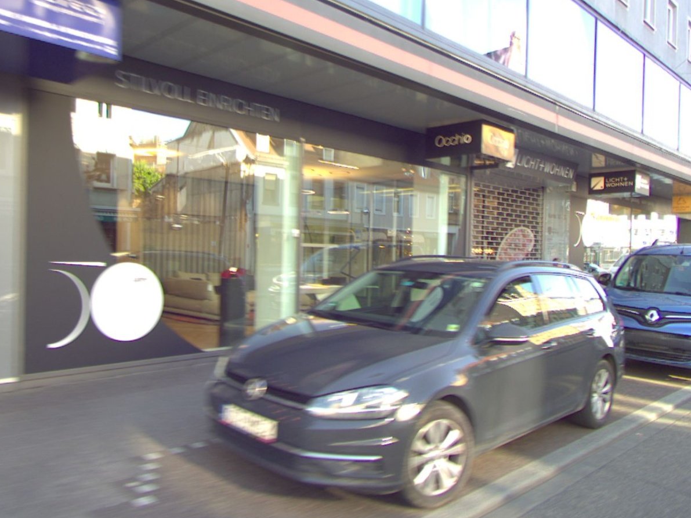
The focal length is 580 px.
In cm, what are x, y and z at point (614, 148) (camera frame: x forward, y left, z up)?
(1219, -521, 210)

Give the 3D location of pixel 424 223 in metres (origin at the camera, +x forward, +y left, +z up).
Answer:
(11.38, -1.47, 0.65)

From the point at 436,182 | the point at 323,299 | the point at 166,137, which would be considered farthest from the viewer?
the point at 436,182

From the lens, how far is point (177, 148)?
9488 millimetres

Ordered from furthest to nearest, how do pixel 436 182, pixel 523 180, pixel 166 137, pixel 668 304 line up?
pixel 523 180, pixel 436 182, pixel 166 137, pixel 668 304

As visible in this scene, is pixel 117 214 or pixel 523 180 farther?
pixel 523 180

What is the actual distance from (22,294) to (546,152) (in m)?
10.3

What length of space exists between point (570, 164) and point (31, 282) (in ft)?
37.2

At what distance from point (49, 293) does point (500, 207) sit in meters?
11.5

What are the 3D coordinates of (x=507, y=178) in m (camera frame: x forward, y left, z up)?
(13.35, -3.52, 1.71)

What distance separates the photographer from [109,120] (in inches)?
268

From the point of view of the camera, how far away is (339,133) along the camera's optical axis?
28.4 feet

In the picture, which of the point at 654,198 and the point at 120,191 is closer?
the point at 120,191

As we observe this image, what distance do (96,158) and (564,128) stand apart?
8.43 metres

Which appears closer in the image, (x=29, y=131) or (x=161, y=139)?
(x=29, y=131)

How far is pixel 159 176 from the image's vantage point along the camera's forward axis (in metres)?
12.1

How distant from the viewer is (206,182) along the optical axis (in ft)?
42.6

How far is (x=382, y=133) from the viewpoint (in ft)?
31.0

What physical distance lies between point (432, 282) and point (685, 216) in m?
23.0

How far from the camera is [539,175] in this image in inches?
519

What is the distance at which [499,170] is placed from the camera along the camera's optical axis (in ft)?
40.0

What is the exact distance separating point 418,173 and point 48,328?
25.4 feet

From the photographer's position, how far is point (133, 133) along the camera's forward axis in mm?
8120
